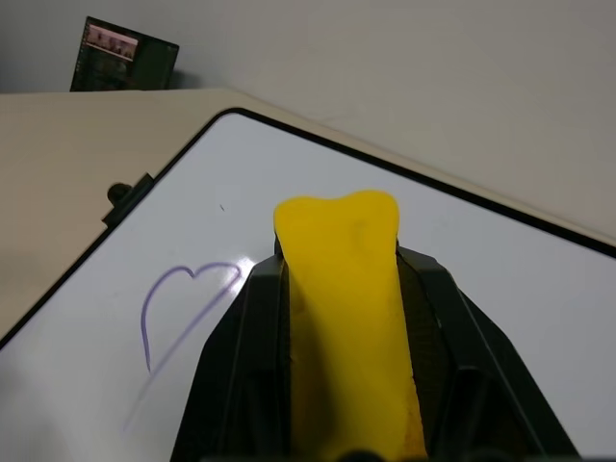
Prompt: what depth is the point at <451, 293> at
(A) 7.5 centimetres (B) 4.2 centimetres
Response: A

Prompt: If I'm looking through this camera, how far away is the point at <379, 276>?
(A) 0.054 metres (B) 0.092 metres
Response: B

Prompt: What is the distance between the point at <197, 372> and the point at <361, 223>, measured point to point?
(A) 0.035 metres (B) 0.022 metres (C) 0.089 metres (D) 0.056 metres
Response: D

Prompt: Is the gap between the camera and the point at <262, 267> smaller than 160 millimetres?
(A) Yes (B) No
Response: A

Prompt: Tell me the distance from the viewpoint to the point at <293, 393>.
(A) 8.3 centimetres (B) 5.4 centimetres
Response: A

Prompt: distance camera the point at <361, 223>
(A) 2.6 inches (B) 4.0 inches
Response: B

